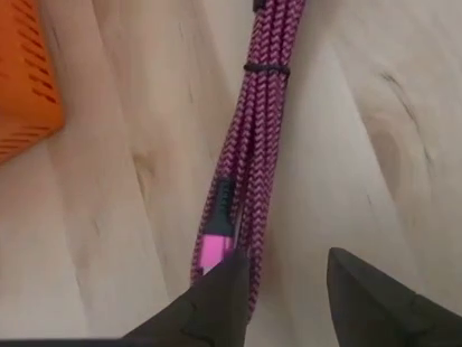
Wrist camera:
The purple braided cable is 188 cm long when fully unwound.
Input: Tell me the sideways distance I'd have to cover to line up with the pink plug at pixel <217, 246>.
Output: In the left-right direction, the pink plug at pixel <217, 246> is displaced from the claw by 2.2 cm left.
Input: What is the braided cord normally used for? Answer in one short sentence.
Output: It is used to connect electronic devices for charging or data transfer.
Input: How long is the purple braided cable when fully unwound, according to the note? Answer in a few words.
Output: 188 cm
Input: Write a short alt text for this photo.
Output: Bundled purple braided cable on a wooden surface
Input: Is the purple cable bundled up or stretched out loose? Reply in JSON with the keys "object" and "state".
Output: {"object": "purple cable", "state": "bundled up"}
